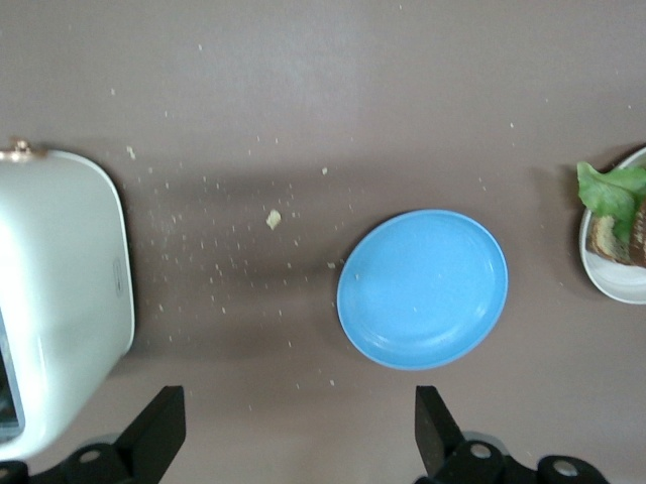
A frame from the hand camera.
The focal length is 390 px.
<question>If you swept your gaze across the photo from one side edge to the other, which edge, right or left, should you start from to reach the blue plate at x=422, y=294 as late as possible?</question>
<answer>left</answer>
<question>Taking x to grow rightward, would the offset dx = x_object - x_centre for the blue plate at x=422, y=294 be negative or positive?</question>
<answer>positive</answer>
